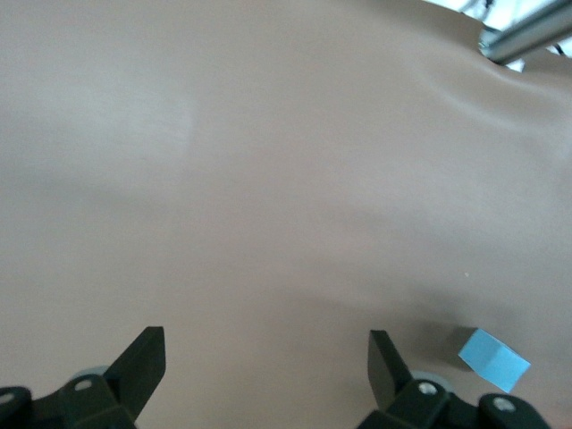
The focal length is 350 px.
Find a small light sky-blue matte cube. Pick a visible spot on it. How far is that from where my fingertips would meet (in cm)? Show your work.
Where the fingertips would meet: at (267, 349), depth ~ 16.4 cm
Small light sky-blue matte cube: at (489, 357), depth ~ 52.9 cm
Forward = object depth - fingertip depth = 52.9 - 16.4 = 36.5 cm
Right of the fingertips ~ 31.9 cm
Down from the fingertips ~ 15.2 cm
Total distance = sqrt(forward**2 + right**2 + down**2) = sqrt(36.5**2 + 31.9**2 + 15.2**2) = 50.8 cm
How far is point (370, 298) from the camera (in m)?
0.566
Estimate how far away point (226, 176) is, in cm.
52.9
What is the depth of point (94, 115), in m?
0.508
